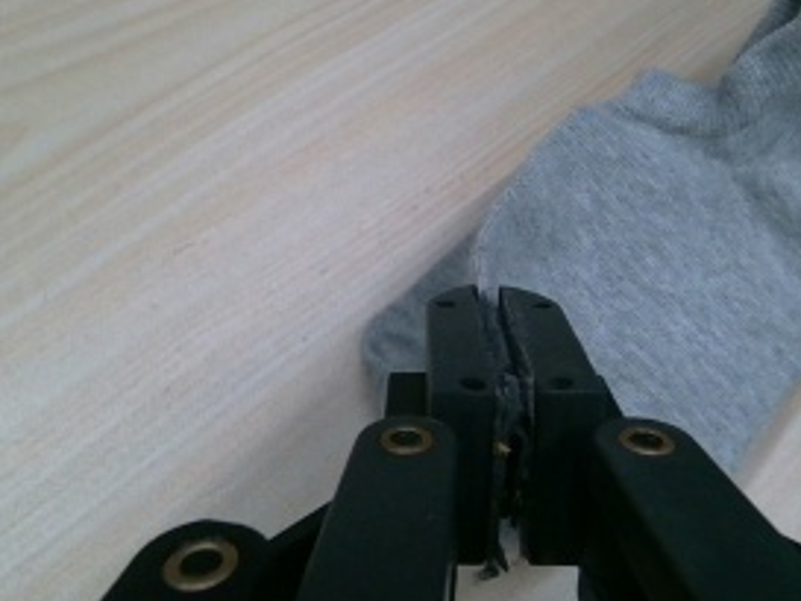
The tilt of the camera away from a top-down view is 28 degrees.
